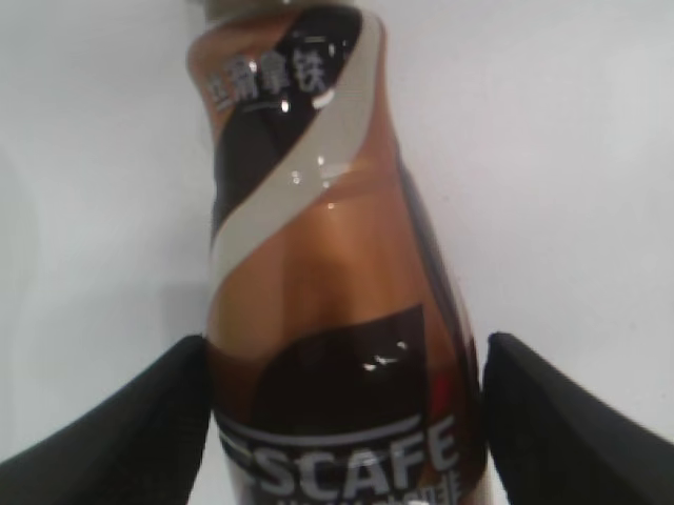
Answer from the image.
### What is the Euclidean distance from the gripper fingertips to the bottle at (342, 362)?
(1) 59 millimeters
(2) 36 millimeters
(2) 36 millimeters

